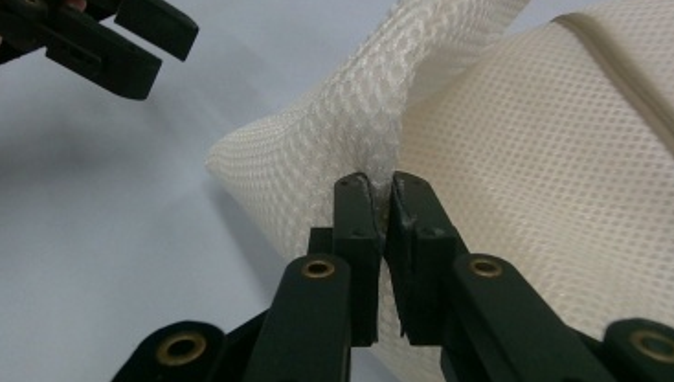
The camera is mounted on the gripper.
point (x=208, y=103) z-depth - 11.7 inches
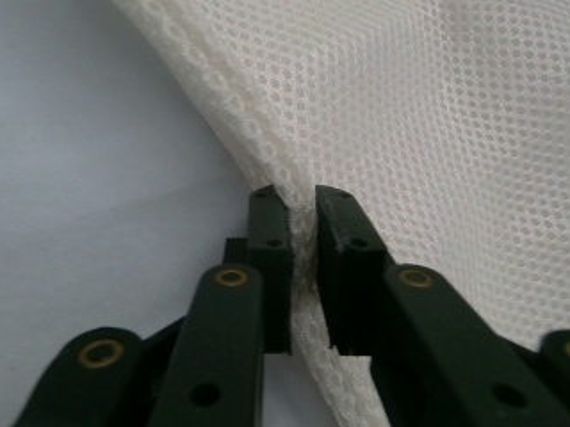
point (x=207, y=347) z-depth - 2.2 inches
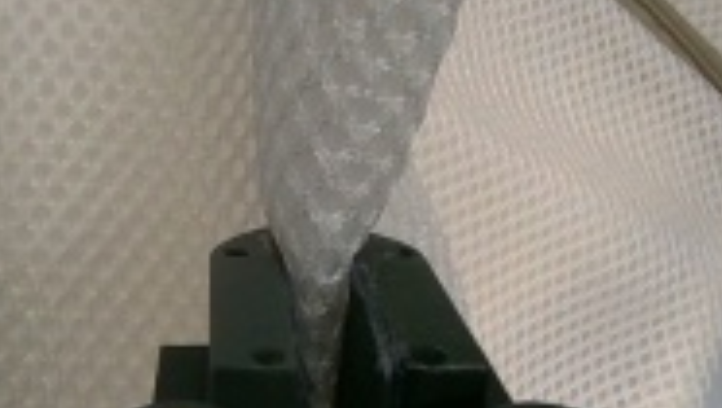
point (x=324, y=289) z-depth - 3.9 inches
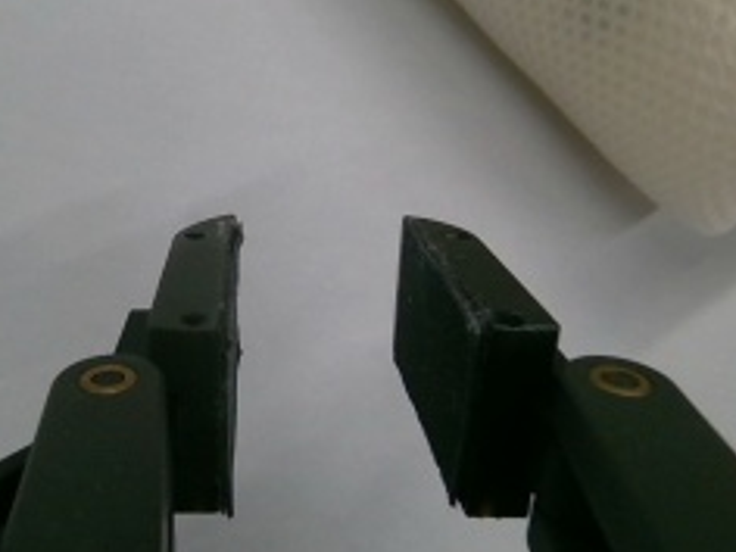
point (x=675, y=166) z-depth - 6.9 inches
